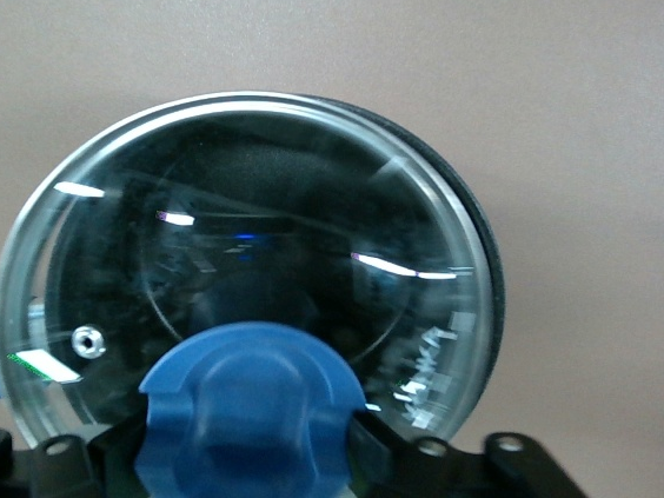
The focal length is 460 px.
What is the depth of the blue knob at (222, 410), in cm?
11.9
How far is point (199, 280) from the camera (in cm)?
15.5
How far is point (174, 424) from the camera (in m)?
0.117
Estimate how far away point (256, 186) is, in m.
0.160
